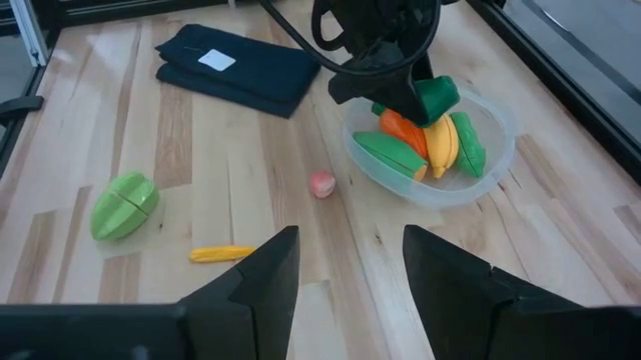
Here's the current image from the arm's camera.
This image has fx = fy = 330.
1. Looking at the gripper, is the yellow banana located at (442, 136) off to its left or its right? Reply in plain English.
Relative to my fingers, the yellow banana located at (442, 136) is on my right.
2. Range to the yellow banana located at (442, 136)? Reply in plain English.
The range from the camera to the yellow banana located at (442, 136) is 35.4 cm.
